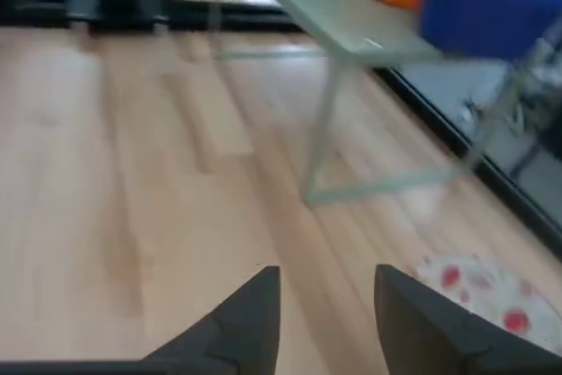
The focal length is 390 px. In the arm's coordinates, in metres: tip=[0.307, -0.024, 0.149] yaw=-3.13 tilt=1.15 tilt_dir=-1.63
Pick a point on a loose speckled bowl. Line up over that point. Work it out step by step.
Loose speckled bowl: pixel (492, 301)
Spot straight below the gripper: below the picture
Offset right in the picture: about 0.161 m
Offset up in the picture: about 0.096 m
Picture right, in the arm's axes = (cos(yaw), sin(yaw)) = (cos(-3.13), sin(-3.13)) = (-1.000, -0.012)
Picture up, in the arm's axes = (-sin(yaw), cos(yaw)) = (0.012, -1.000)
Move = offset right * picture right + offset up * picture up = 0.161 * (-1.000, -0.012) + 0.096 * (0.012, -1.000) = (-0.160, -0.098) m
Goal = tip + move = (0.307, -0.024) + (-0.160, -0.098) = (0.147, -0.122) m
Distance to move = sqrt((-0.160)^2 + (-0.098)^2) = 0.188 m
Lined up to begin with (within 0.02 m)? 0.188 >= 0.02, so no
